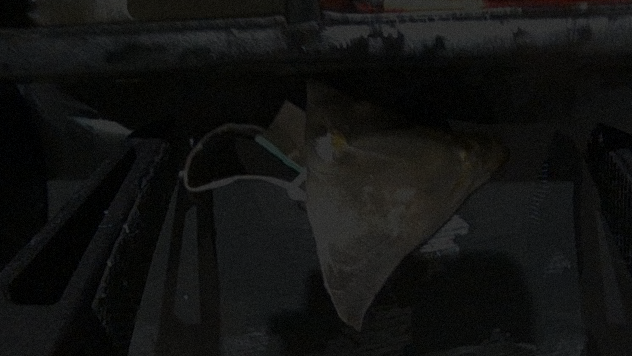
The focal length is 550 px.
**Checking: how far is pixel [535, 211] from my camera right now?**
0.133 m

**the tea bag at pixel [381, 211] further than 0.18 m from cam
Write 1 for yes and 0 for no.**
0

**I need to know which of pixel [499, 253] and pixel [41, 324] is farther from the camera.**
pixel [499, 253]

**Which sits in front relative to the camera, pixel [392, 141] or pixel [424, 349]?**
pixel [392, 141]

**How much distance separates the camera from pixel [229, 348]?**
0.144 m

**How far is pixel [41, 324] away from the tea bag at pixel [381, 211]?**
0.064 m

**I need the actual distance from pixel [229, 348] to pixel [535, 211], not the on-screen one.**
0.085 m

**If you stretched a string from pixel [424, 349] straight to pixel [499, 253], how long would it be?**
0.030 m

